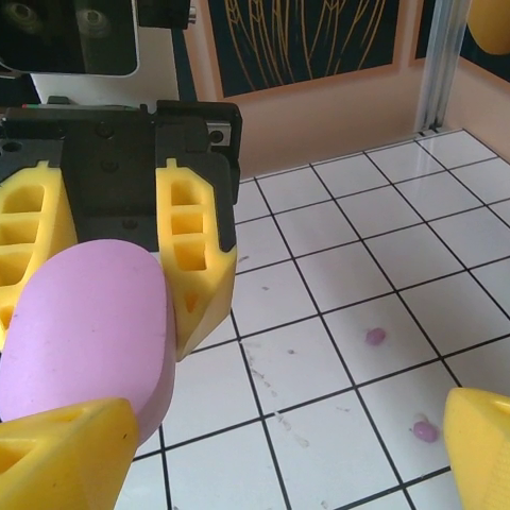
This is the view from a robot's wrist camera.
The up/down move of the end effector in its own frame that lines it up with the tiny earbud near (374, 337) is 217 millimetres down.
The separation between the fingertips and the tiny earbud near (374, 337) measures 400 millimetres.
